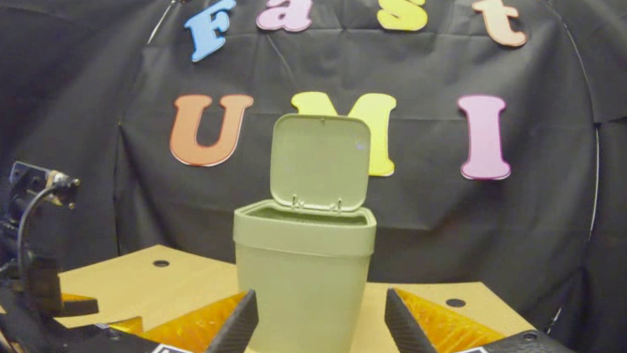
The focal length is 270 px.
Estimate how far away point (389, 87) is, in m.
0.83
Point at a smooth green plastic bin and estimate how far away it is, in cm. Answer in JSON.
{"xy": [307, 229], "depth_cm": 32.5}
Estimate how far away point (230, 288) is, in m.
0.63
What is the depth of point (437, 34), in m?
0.78
